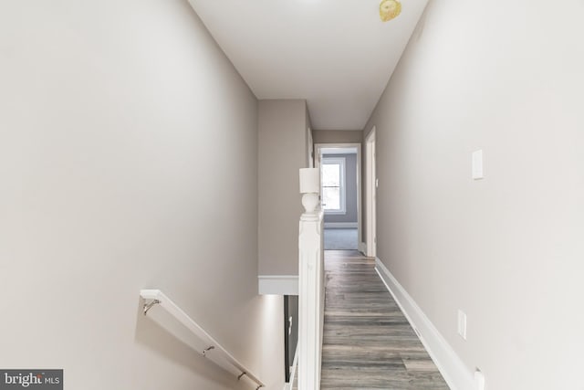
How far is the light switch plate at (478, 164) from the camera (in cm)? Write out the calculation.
Edge pixels: (477, 150), (477, 179)
Physical size: about 13.9 cm
Size in pixels = 179 - 150 = 29 px
Focal length: about 290 px
Depth = focal length * physical size / size in pixels = 290 * 13.9 / 29 = 139.0 cm
